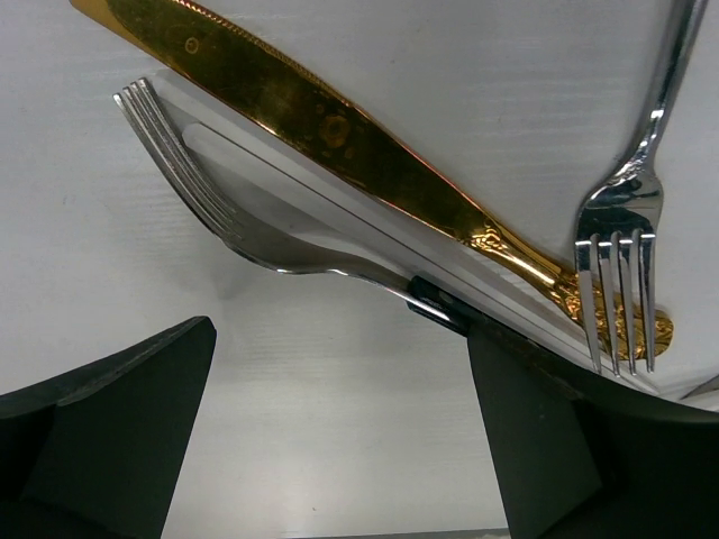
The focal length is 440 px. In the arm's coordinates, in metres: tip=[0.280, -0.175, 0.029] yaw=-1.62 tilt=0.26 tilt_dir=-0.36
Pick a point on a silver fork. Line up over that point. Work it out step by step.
Silver fork: pixel (226, 219)
Going straight down, the gripper lands at: (337, 304)
Gap right in the image ≈ -0.034 m
Gap up in the image ≈ 0.036 m
Image right, in the arm's axes = (cos(yaw), sin(yaw)) = (cos(-1.62), sin(-1.62)) = (-0.049, -0.999)
Image up, in the arm's axes = (-sin(yaw), cos(yaw)) = (0.999, -0.049)
Move = gap right * image right + gap up * image up = -0.034 * (-0.049, -0.999) + 0.036 * (0.999, -0.049) = (0.038, 0.032) m
Goal = tip + move = (0.280, -0.175) + (0.038, 0.032) = (0.318, -0.143) m
Distance to move = sqrt(0.038^2 + 0.032^2) = 0.050 m
Lined up before the move (within 0.02 m)? 0.050 >= 0.02, so no
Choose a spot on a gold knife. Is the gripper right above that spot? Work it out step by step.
Gold knife: pixel (337, 135)
Going straight down, the gripper lands at: (337, 304)
Gap right in the image ≈ 0.001 m
Gap up in the image ≈ 0.062 m
Image right, in the arm's axes = (cos(yaw), sin(yaw)) = (cos(-1.62), sin(-1.62)) = (-0.049, -0.999)
Image up, in the arm's axes = (-sin(yaw), cos(yaw)) = (0.999, -0.049)
Move = gap right * image right + gap up * image up = 0.001 * (-0.049, -0.999) + 0.062 * (0.999, -0.049) = (0.062, -0.004) m
Goal = tip + move = (0.280, -0.175) + (0.062, -0.004) = (0.342, -0.179) m
Distance to move = sqrt(0.062^2 + (-0.004)^2) = 0.062 m
Lined up (within 0.02 m)? 0.062 >= 0.02, so no
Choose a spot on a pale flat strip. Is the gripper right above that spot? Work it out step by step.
Pale flat strip: pixel (339, 225)
Going straight down, the gripper lands at: (337, 304)
Gap right in the image ≈ 0.001 m
Gap up in the image ≈ 0.033 m
Image right, in the arm's axes = (cos(yaw), sin(yaw)) = (cos(-1.62), sin(-1.62)) = (-0.049, -0.999)
Image up, in the arm's axes = (-sin(yaw), cos(yaw)) = (0.999, -0.049)
Move = gap right * image right + gap up * image up = 0.001 * (-0.049, -0.999) + 0.033 * (0.999, -0.049) = (0.033, -0.003) m
Goal = tip + move = (0.280, -0.175) + (0.033, -0.003) = (0.313, -0.178) m
Distance to move = sqrt(0.033^2 + (-0.003)^2) = 0.033 m
Lined up (within 0.02 m)? 0.033 >= 0.02, so no
